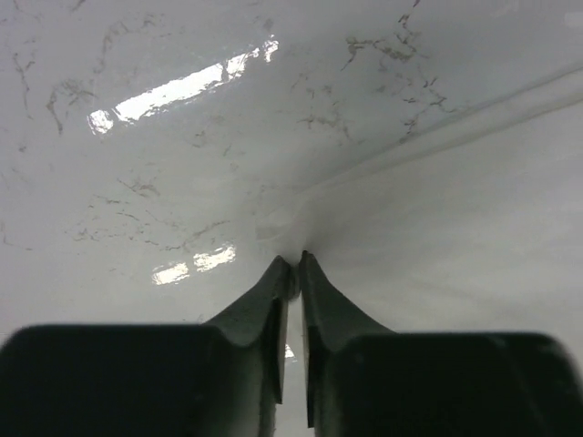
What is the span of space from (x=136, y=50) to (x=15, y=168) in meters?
0.067

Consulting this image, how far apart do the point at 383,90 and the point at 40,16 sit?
120 millimetres

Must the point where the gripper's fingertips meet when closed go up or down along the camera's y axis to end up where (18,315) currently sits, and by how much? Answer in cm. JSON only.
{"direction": "down", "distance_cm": 2.4}

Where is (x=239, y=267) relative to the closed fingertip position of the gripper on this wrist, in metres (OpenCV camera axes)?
(-0.023, 0.001, 0.003)

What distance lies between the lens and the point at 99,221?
0.144 m

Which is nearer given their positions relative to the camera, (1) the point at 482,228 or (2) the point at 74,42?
(2) the point at 74,42

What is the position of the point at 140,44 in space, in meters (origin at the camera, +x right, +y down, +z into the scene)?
(-0.054, -0.061, 0.122)

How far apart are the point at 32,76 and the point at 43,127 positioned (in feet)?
0.056

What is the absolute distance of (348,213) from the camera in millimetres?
144

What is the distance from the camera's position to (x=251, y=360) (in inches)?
2.43

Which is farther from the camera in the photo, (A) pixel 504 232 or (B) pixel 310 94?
(A) pixel 504 232

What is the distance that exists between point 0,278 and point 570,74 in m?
0.241

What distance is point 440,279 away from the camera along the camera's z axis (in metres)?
0.157

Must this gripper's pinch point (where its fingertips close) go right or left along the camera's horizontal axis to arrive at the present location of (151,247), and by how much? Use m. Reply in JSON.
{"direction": "left", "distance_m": 0.059}

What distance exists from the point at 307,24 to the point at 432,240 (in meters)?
0.097

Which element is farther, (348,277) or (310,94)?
(348,277)

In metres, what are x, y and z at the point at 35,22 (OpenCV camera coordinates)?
(-0.088, -0.066, 0.119)

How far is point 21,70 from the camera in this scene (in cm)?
12.4

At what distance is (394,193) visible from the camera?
0.143 m

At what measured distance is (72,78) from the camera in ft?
0.410

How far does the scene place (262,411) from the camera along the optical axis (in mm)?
80

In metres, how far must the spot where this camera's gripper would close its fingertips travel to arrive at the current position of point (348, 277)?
0.025

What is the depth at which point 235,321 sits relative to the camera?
8.1cm

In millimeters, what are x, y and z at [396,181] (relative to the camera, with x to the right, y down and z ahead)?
(40, -15, 141)

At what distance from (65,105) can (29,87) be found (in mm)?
13
